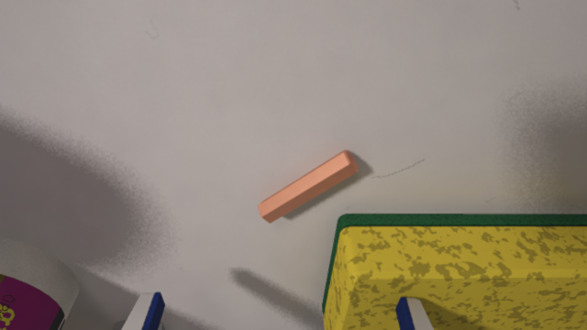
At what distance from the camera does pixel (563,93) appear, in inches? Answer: 4.3 inches
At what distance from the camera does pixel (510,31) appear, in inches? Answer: 3.8 inches
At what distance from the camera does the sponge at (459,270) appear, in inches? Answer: 4.7 inches
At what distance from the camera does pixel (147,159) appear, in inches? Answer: 4.7 inches
